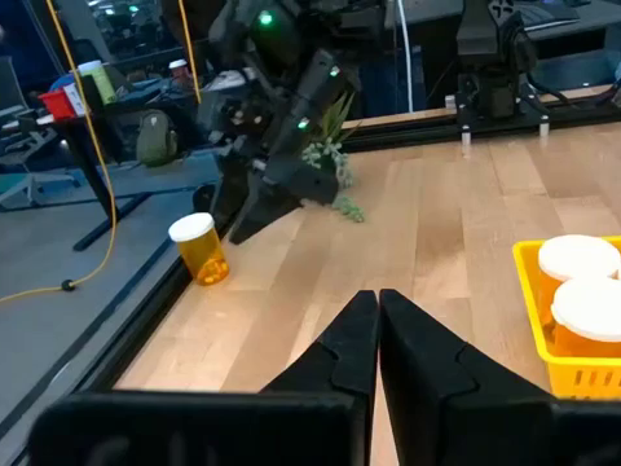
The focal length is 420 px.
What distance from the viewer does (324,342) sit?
75 millimetres

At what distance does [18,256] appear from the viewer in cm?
278.3

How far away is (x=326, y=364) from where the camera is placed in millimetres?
67

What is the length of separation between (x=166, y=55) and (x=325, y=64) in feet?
11.721

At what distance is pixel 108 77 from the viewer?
2.180 meters

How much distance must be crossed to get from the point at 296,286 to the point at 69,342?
1830 mm

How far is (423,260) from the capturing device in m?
0.406

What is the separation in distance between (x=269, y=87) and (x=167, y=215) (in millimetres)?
2580

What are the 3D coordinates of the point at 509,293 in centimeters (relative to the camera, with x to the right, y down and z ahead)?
(16.5, 5.0, 34.0)

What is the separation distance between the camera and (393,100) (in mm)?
1035

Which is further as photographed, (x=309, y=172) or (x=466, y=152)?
(x=466, y=152)

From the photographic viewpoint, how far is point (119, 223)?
2.893 meters

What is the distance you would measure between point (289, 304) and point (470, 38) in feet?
1.444

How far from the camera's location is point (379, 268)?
1.344ft

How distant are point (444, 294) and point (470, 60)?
379mm

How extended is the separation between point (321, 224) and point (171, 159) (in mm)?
3379

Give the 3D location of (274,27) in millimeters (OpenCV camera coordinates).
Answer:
(-31, -181, 372)

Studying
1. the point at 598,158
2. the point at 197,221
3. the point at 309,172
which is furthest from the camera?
the point at 598,158

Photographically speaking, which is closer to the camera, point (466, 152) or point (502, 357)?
point (502, 357)

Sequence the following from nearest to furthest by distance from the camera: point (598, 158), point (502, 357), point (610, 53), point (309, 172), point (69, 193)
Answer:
point (502, 357) < point (309, 172) < point (598, 158) < point (610, 53) < point (69, 193)

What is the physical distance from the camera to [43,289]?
2.319 meters

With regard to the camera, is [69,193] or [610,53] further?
[69,193]

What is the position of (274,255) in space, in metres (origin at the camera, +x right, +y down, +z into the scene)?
(-0.040, 0.026, 0.476)
